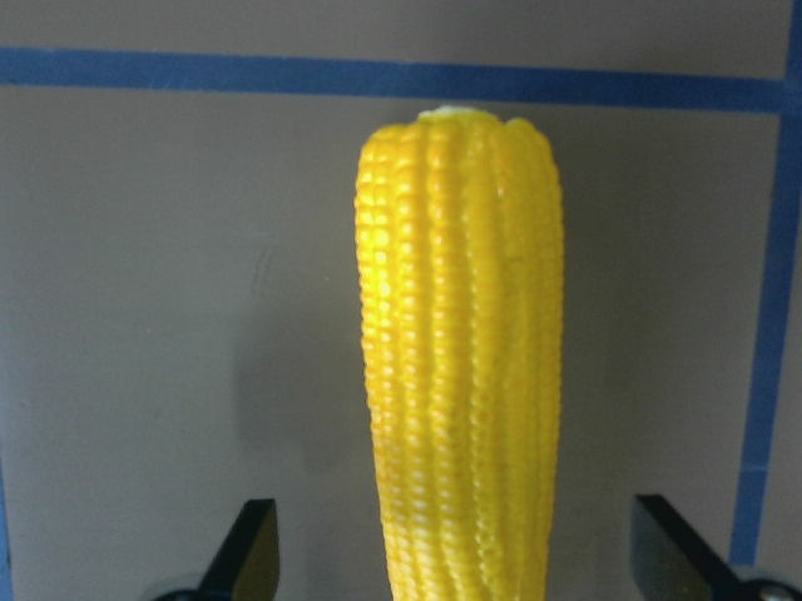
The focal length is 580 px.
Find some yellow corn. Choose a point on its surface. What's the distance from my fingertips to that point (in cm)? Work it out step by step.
Where the fingertips would meet: at (449, 510), depth ≈ 16.0 cm
Yellow corn: at (458, 200), depth ≈ 12.3 cm
Ahead = object depth - fingertip depth = 12.3 - 16.0 = -3.7 cm
Right of the fingertips ≈ -0.1 cm
Down from the fingertips ≈ -7.9 cm
Straight-line distance = sqrt(ahead^2 + right^2 + down^2) = sqrt((-3.7)^2 + (-0.1)^2 + (-7.9)^2) = 8.7 cm
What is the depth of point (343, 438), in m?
0.18
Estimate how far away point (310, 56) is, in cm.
15.9
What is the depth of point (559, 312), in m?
0.14
